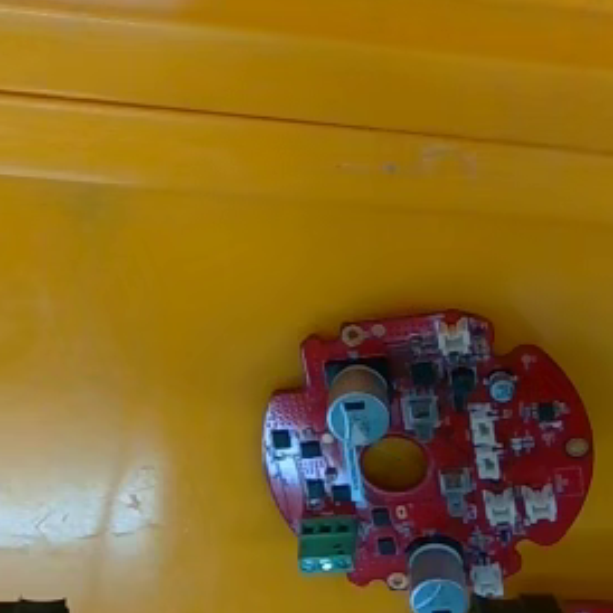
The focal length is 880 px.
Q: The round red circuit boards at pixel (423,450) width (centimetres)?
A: 9.3
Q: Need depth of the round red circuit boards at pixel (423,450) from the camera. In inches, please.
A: 9.7
